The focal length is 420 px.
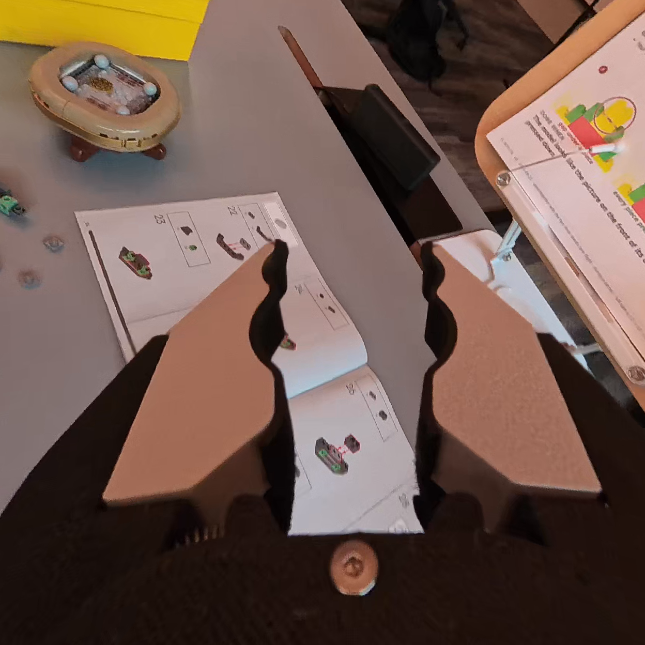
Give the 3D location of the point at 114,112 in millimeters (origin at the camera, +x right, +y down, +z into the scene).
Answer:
(-160, -168, 324)

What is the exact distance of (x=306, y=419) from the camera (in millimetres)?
329

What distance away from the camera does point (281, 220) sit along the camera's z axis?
0.405 m

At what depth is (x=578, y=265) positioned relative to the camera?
1.071 feet

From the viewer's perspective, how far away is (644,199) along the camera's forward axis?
0.971 feet

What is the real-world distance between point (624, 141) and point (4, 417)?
469 millimetres

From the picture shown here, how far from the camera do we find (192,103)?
423 millimetres

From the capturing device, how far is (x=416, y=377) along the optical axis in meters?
0.393

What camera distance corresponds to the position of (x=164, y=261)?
341 mm

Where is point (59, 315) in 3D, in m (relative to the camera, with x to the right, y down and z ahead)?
(-0.173, -0.010, 0.296)

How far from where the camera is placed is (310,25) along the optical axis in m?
0.588

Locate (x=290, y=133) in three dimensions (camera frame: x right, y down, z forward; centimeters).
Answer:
(-3.6, -22.5, 46.7)

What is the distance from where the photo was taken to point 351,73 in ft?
1.897

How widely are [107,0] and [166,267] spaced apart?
0.249m

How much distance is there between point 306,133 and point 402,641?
0.504 m
